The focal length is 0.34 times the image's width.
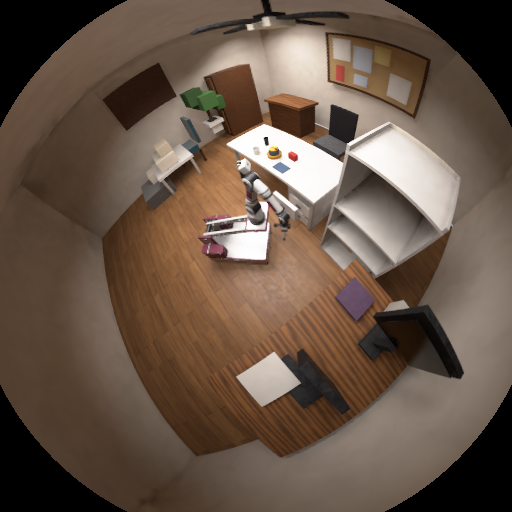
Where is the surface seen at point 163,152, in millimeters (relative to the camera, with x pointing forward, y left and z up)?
(2444, 1689, 1890)

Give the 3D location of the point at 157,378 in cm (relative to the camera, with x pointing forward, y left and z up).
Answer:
(193.1, 155.6, -193.6)

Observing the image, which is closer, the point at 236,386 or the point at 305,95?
the point at 236,386

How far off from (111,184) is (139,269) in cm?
220.8

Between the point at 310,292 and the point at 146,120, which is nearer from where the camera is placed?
the point at 310,292

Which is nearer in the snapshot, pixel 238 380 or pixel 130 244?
pixel 238 380

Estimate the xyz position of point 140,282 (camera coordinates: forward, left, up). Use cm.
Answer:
(258.1, 205.9, -47.2)

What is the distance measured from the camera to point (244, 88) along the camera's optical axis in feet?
8.33

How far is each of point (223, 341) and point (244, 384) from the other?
96.5 centimetres

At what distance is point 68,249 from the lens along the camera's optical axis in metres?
2.02

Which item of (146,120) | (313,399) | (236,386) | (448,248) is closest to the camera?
(313,399)

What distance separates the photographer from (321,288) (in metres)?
2.00

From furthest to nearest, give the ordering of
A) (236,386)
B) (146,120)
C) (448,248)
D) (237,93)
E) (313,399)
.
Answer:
(237,93) → (146,120) → (448,248) → (236,386) → (313,399)

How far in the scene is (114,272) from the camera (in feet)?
9.30

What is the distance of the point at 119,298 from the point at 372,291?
393.6 cm

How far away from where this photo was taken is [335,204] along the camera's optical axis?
1307 millimetres

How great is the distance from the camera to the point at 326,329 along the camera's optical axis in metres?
1.17

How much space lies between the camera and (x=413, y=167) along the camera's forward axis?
67.4 cm

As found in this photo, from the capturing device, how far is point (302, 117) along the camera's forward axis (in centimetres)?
258.8

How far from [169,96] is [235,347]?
4641 mm

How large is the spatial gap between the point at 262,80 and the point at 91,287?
6.22 meters

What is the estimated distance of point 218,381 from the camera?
116.5 centimetres

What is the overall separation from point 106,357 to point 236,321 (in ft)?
7.58
